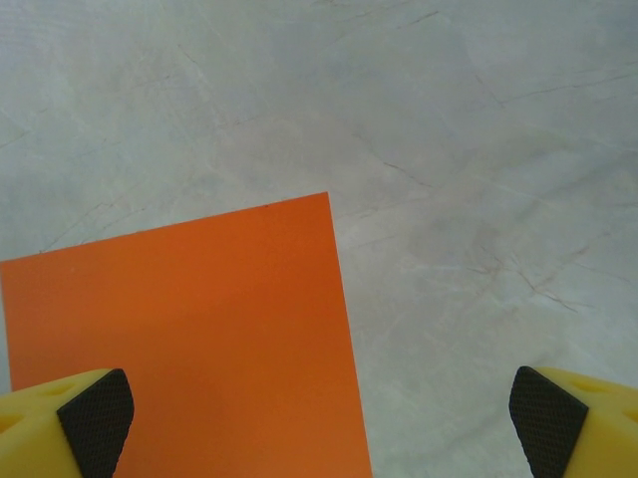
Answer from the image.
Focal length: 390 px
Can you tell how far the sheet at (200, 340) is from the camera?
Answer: 17.1cm
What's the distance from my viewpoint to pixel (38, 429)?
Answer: 6.5cm
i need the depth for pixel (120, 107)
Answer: 18.8cm
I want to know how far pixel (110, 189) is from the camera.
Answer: 18.9cm
